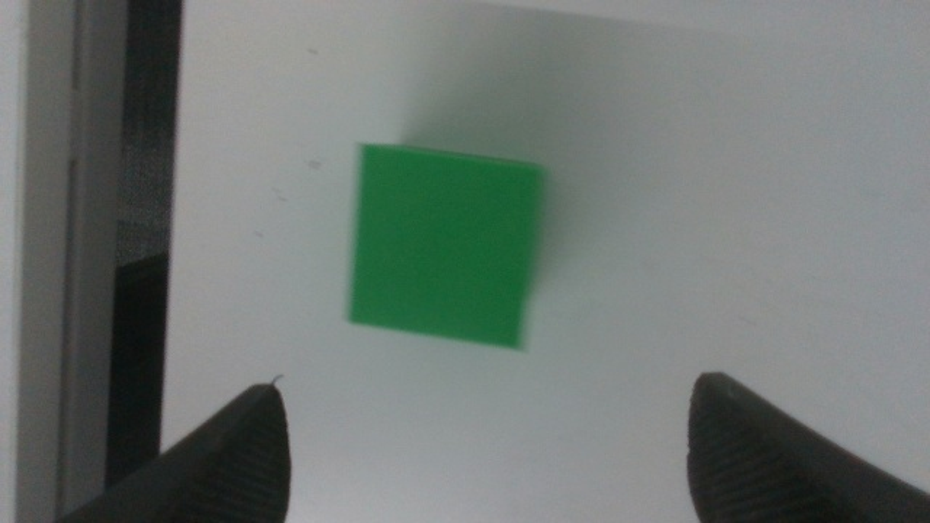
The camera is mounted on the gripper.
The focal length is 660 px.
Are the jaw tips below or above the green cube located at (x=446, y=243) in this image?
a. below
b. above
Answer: a
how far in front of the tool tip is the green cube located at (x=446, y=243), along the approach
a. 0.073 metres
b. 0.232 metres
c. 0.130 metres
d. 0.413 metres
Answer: a
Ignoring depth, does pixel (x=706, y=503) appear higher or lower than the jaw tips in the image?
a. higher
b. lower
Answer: b
